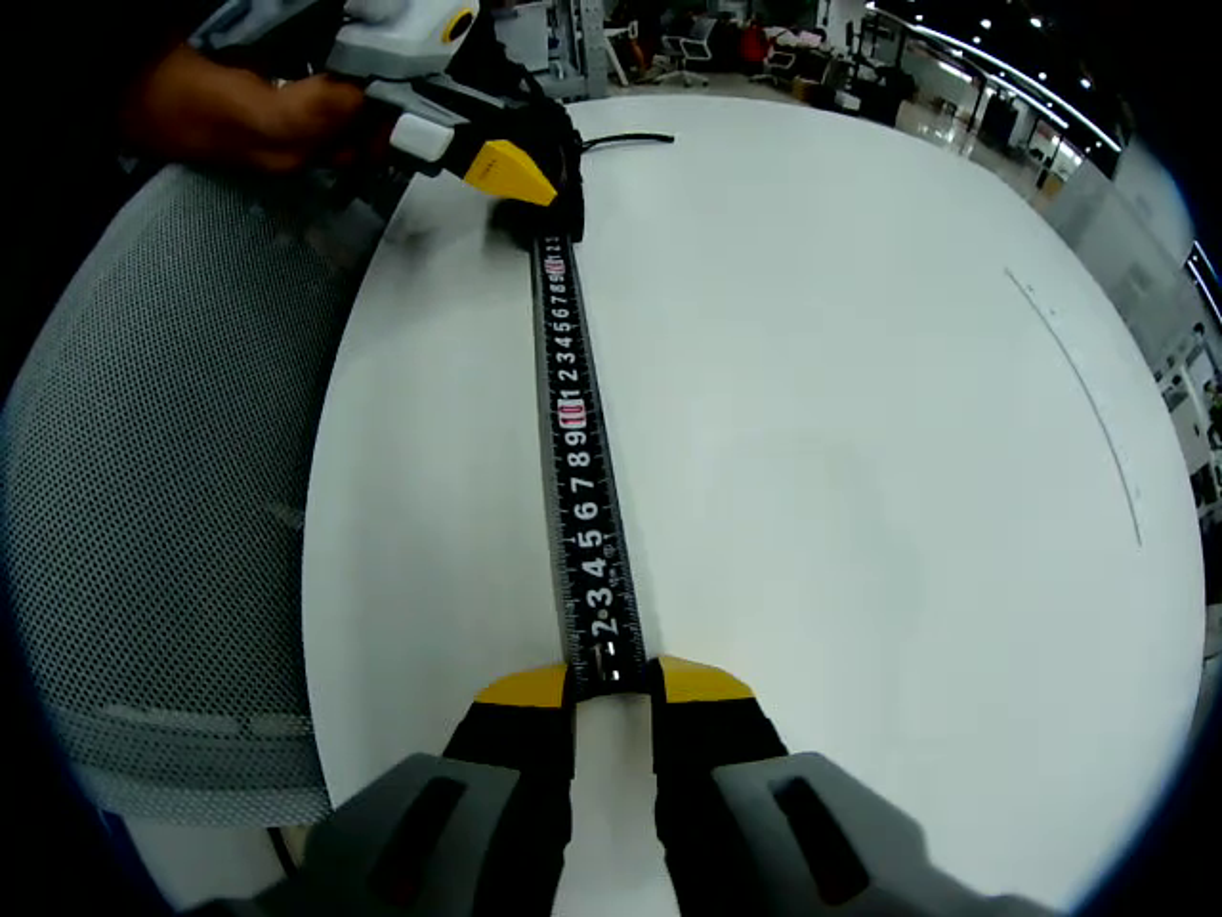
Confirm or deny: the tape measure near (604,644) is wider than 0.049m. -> no
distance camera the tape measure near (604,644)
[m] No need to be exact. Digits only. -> 0.11
